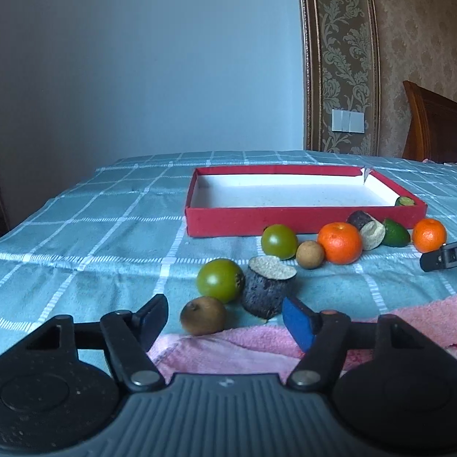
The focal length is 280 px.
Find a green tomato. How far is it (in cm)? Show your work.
Location: (220, 279)
Opposite edges: (199, 271), (242, 286)
Size in pixels = √((242 − 199)² + (286 − 271)²) = 46 px
Actual size ≈ 3.3 cm
Depth = focal length × actual size / size in pixels = 280 × 3.3 / 46 = 20.1 cm
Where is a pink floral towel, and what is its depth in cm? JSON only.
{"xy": [234, 349], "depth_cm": 14.4}
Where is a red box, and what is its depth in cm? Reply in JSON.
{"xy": [229, 199], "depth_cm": 39.3}
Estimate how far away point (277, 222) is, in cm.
28.6
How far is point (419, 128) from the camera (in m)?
1.007
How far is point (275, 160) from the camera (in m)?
0.662
